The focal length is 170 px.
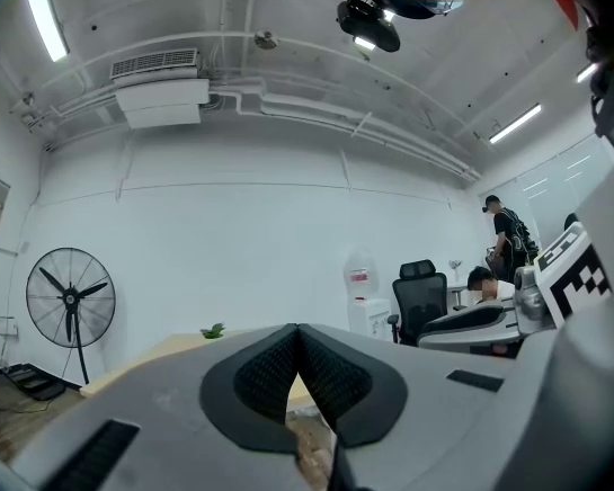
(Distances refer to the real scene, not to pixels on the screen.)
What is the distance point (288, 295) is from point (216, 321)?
644mm

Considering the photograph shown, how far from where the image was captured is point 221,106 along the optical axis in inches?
56.15

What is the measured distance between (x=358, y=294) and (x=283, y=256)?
0.778 m

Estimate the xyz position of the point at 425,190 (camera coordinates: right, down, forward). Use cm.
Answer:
(207.5, -93.8, 259.9)

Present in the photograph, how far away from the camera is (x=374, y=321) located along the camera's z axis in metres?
1.358

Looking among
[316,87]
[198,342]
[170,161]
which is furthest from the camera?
[316,87]

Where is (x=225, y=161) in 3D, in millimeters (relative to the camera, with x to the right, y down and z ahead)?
(-830, -874, 1534)

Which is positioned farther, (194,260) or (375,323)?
(375,323)

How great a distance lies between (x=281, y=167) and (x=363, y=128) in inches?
42.50

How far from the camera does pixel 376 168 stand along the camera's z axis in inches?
88.97

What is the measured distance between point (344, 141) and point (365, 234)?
54.92 inches

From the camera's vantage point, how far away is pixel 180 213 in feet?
4.203

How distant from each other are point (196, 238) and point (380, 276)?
1.890 meters

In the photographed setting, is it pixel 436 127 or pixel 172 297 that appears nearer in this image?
pixel 172 297

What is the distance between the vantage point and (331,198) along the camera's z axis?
6.050 ft

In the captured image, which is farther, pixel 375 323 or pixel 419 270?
pixel 419 270

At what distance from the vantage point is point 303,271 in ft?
5.070

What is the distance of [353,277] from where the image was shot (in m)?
1.567

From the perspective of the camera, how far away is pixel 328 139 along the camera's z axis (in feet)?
6.839

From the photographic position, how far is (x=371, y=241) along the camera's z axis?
6.209 feet

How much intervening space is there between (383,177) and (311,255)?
5.380 feet

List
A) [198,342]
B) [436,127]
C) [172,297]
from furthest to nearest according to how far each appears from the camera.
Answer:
[436,127]
[172,297]
[198,342]

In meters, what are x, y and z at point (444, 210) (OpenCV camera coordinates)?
(2.583, -0.647, 2.712)
